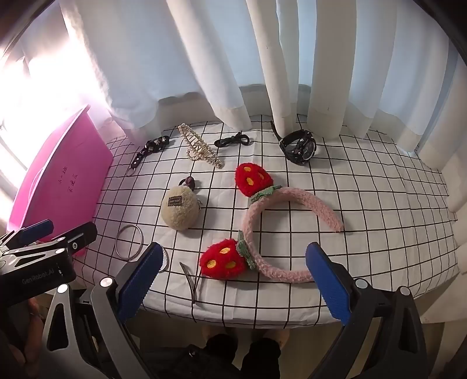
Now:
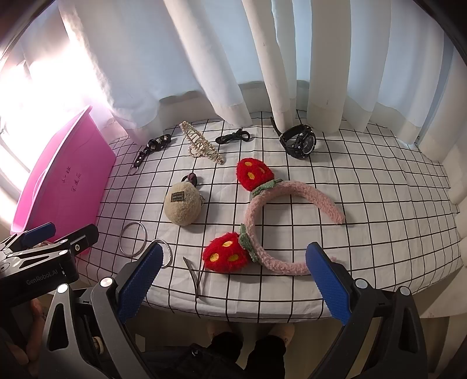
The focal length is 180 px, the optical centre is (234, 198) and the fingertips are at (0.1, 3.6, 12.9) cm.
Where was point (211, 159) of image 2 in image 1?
[209, 162]
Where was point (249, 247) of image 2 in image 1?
[247, 254]
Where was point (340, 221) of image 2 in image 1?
[339, 229]
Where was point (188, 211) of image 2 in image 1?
[185, 216]
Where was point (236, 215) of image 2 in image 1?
[234, 220]
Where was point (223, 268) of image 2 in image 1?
[220, 275]
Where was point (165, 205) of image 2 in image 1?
[162, 209]
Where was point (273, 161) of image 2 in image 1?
[272, 166]
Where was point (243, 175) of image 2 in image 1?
[242, 181]
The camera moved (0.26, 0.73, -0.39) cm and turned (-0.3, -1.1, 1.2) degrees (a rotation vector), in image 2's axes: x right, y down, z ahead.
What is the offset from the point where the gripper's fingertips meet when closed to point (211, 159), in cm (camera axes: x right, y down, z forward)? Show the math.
Match in image 1: (209, 162)
Lens distortion: small
Without the rotation = (209, 162) rotated by (0.3, 1.1, -1.2) degrees = (212, 162)
Shift in y = 162 - 159 = 3 px, too small to triangulate
Estimated depth ≈ 35.1 cm
Right of the camera ≈ -4.7 cm
Down from the camera ≈ -7.9 cm
From the fingertips = (right, down, depth) - fingertips = (-4.7, -7.9, 35.1) - (0.1, 3.6, 12.9) = (-4.8, -11.5, 22.2) cm
Between the fingers? no
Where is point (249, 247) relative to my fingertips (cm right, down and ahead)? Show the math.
Match in image 1: (247, 254)
Lens distortion: small
Without the rotation = (247, 254) rotated by (0.3, 1.1, -1.2) degrees = (252, 253)
Shift in y = 253 - 247 = 6 px, too small to triangulate
Estimated depth ≈ 23.3 cm
Right of the camera ≈ 2.0 cm
Down from the camera ≈ 6.5 cm
From the fingertips = (right, down, depth) - fingertips = (2.0, 6.5, 23.3) - (0.1, 3.6, 12.9) = (1.9, 2.9, 10.4) cm
Between the fingers? no
